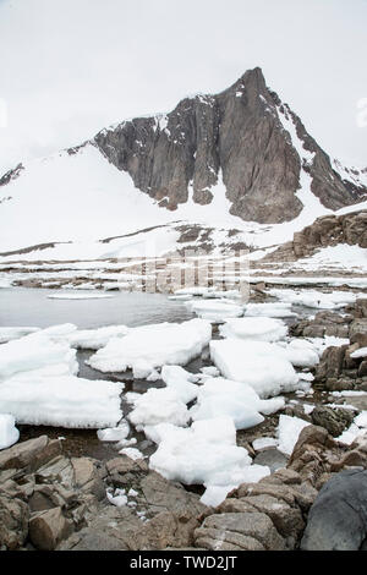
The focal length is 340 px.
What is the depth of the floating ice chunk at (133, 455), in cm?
506.1
